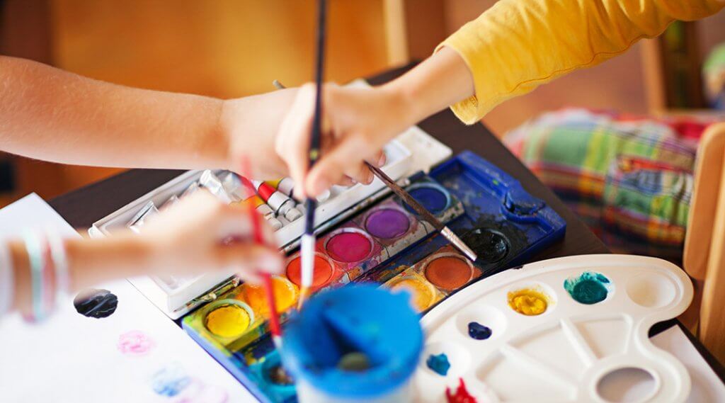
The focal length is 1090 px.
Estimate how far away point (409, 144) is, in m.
0.82
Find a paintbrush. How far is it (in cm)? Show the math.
Position in the image: (265, 275)
Edges: (244, 159), (279, 348)
Size in the image = √((279 − 244)² + (348 − 159)²) = 192 px
Real size ≈ 10.7 cm
Depth = focal length × real size ÷ size in the image = 1090 × 10.7 ÷ 192 = 60.7 cm
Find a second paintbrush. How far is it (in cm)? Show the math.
Position in the image: (423, 212)
Edges: (365, 161), (476, 258)
Size in the image = √((476 − 365)² + (258 − 161)²) = 147 px
Real size ≈ 9.9 cm
Depth = focal length × real size ÷ size in the image = 1090 × 9.9 ÷ 147 = 73.4 cm
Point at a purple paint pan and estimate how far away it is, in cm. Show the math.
Position in the image: (387, 223)
Edges: (364, 224), (410, 223)
Size in the image = √((410 − 364)² + (224 − 223)²) = 46 px
Real size ≈ 3.1 cm
Depth = focal length × real size ÷ size in the image = 1090 × 3.1 ÷ 46 = 73.5 cm
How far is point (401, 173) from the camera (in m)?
0.79
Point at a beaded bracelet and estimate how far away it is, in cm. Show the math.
Position in the image: (36, 273)
Edges: (32, 231), (40, 319)
Size in the image = √((40 − 32)² + (319 − 231)²) = 88 px
Real size ≈ 4.7 cm
Depth = focal length × real size ÷ size in the image = 1090 × 4.7 ÷ 88 = 58.2 cm
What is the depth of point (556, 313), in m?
0.68
